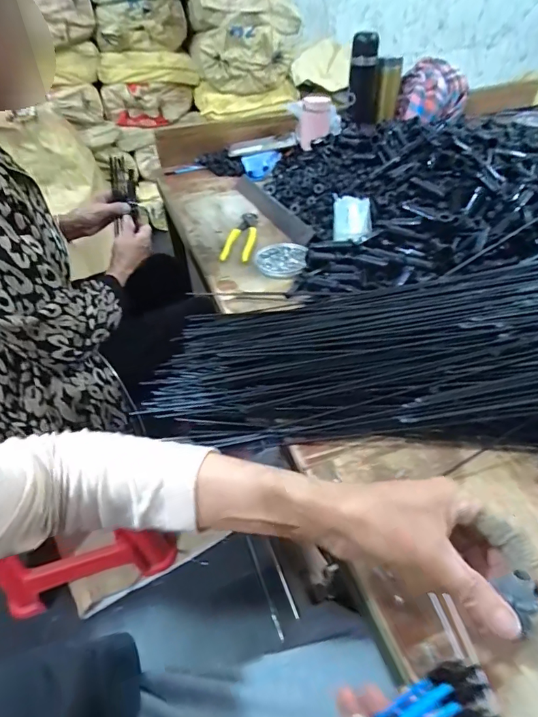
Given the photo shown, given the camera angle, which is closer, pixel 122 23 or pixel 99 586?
pixel 99 586

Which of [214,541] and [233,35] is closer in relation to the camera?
[214,541]

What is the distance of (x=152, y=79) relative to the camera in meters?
1.877

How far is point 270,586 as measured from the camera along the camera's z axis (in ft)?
3.385

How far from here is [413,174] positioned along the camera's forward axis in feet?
2.452

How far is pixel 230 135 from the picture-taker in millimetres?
1034

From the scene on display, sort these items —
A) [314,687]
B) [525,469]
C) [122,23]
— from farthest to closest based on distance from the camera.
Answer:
[122,23] → [525,469] → [314,687]

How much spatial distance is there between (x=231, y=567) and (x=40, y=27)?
1.205 meters

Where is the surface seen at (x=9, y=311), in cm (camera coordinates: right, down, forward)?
(-34.3, -6.2, 56.1)

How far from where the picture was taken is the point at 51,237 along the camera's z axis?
2.109 ft

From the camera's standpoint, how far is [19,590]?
0.931 meters

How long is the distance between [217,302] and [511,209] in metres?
0.478

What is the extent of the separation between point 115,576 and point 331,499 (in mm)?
959

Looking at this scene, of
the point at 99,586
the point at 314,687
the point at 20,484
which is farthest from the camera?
the point at 99,586

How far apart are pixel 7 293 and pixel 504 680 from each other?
2.088ft

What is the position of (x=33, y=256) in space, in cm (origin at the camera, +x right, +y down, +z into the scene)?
(-31.7, -13.8, 57.4)

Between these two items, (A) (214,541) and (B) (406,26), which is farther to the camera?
(B) (406,26)

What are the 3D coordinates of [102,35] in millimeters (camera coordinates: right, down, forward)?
(-702, -1362, 1794)

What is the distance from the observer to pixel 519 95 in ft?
3.886

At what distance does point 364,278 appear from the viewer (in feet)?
2.070

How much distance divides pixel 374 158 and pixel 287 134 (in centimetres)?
31.1

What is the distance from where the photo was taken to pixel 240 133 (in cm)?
104.3

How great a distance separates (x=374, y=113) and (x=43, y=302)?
0.938 meters
